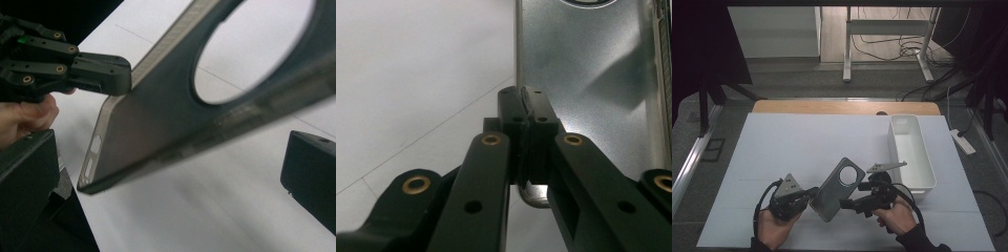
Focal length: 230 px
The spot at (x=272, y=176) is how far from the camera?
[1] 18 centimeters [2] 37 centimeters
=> 1
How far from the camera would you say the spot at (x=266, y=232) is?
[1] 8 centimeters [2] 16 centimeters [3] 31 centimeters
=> 2
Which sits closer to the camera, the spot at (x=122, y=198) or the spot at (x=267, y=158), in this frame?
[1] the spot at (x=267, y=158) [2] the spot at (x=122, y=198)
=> 1
